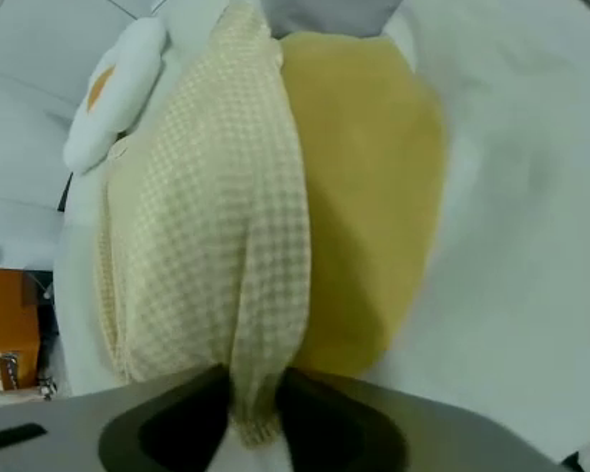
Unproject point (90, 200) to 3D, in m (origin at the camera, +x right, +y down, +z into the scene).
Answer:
(-0.373, -0.079, 0.298)

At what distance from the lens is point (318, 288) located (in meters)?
0.112

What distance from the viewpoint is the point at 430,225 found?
105 mm

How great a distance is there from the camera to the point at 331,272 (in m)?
0.112

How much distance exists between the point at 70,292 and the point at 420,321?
1.411 feet

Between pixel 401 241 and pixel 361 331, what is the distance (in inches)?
1.95

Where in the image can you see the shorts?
[209, 209]

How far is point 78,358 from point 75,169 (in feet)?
1.144

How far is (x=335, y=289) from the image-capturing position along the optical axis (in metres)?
0.110

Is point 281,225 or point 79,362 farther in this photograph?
point 79,362

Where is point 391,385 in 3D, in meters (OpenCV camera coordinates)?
(0.053, 0.074, 0.094)

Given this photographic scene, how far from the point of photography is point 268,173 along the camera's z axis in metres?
0.101

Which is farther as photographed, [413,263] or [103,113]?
[103,113]

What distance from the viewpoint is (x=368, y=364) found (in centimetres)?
10.0

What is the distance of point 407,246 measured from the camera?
10.6cm

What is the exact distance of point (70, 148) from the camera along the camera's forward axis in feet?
0.902

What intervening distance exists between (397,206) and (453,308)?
0.057m
